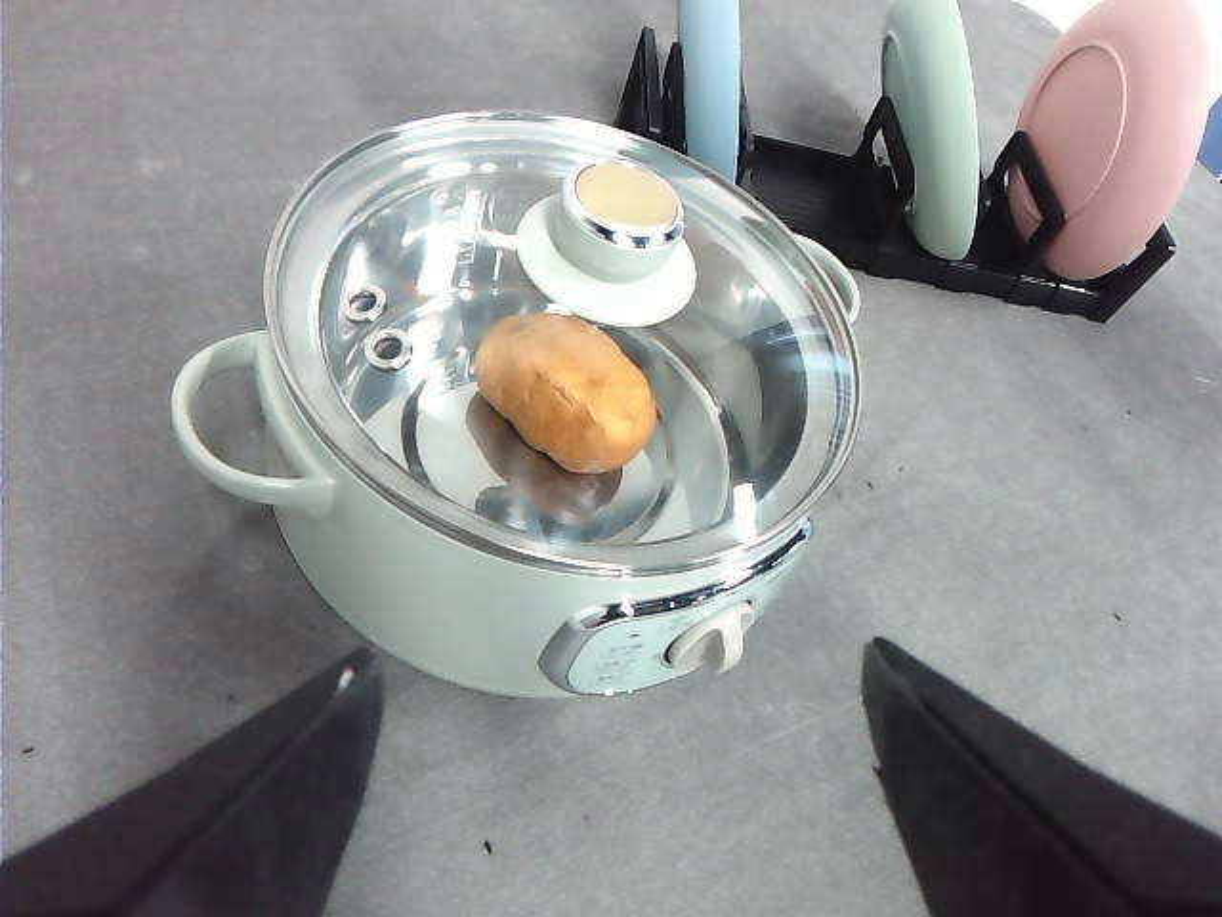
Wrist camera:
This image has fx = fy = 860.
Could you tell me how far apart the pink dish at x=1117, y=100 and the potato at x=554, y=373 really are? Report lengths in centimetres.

Roughly 44.6cm.

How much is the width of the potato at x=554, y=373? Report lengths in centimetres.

I'd say 6.0cm.

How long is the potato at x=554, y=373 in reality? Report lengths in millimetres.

Roughly 91mm at its longest.

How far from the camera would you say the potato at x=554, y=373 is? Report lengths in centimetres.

About 38.5cm.

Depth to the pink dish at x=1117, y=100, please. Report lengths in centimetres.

That's 57.3cm.

